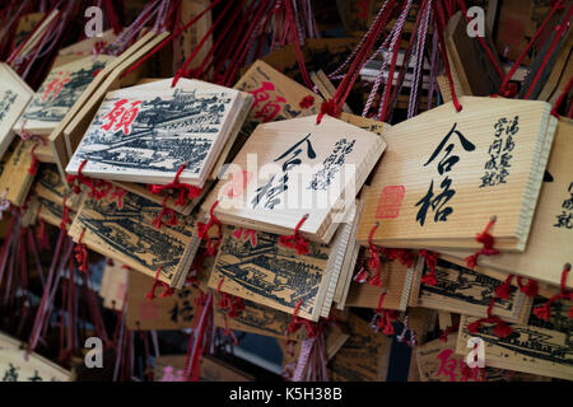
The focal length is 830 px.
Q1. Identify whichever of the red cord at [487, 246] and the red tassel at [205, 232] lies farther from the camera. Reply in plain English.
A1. The red tassel is more distant.

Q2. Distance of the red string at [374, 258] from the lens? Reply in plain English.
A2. I'd say 61.7 centimeters.

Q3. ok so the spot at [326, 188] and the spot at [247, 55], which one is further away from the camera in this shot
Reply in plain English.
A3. Looks like the spot at [247, 55].

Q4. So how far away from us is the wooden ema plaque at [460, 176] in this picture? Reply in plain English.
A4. It's roughly 57.0 centimeters from the lens.

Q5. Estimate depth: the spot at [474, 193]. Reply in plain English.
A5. It's 55.6 centimeters away.

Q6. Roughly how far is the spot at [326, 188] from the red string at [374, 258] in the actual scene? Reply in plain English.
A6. approx 6.4 centimeters

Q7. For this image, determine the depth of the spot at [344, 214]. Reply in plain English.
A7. Maybe 61.8 centimeters.

